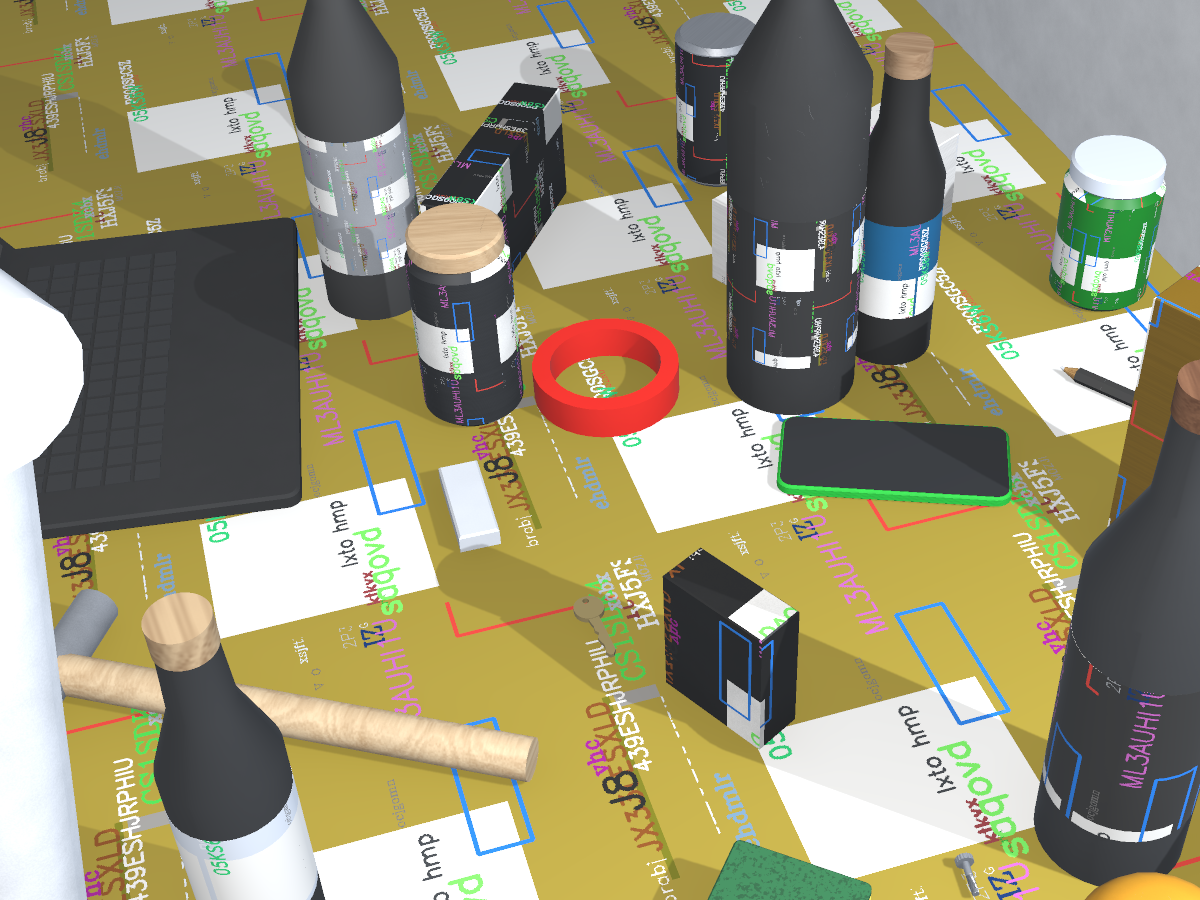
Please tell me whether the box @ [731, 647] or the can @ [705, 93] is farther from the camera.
can
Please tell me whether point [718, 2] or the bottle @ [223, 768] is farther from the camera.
point [718, 2]
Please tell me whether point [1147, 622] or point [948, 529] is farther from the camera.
point [948, 529]
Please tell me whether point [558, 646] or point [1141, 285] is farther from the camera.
point [1141, 285]
